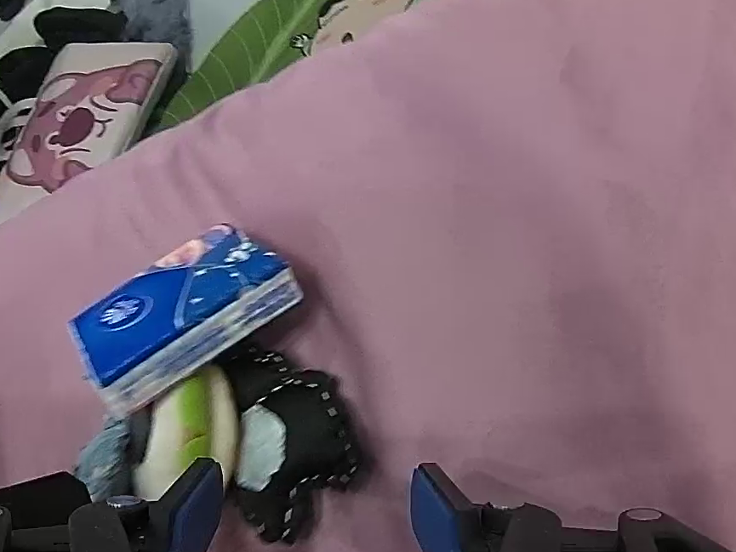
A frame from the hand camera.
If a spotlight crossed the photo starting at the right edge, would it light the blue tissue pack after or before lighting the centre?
After
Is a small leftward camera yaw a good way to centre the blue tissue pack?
Yes
